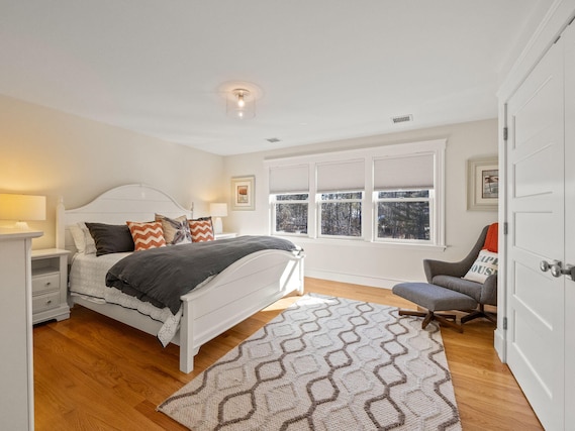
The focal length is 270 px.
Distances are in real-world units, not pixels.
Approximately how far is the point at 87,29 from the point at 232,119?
1809 mm

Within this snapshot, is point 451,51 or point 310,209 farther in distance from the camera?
point 310,209

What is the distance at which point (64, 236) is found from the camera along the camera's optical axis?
9.99ft

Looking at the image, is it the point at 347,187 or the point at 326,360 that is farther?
the point at 347,187

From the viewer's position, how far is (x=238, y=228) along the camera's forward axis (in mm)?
5441

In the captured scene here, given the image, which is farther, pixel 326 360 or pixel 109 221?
pixel 109 221

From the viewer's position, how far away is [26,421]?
943mm

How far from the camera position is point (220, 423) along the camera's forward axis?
148 centimetres

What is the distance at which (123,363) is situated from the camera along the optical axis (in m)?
2.01

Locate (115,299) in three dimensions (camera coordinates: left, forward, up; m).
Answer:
(1.58, 2.38, -0.77)

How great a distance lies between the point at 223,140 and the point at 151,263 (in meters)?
2.73

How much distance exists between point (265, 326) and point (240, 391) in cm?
98

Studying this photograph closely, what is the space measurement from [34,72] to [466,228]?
4.95 meters

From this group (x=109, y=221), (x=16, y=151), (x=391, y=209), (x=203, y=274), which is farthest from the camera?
(x=391, y=209)

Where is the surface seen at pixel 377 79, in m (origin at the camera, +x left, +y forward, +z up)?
(-0.81, 2.48, 1.24)

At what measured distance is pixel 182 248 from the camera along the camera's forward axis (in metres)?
2.63

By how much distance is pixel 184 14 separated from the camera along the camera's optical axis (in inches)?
64.3

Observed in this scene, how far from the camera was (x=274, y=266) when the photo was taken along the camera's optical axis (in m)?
3.09

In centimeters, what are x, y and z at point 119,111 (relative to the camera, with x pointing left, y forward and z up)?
(200, 309, 124)

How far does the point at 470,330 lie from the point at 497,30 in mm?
2564

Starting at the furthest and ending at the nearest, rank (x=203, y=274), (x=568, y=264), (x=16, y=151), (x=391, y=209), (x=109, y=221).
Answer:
(x=391, y=209) → (x=109, y=221) → (x=16, y=151) → (x=203, y=274) → (x=568, y=264)

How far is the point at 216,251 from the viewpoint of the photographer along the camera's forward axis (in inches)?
96.9

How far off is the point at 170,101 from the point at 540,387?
12.2 feet
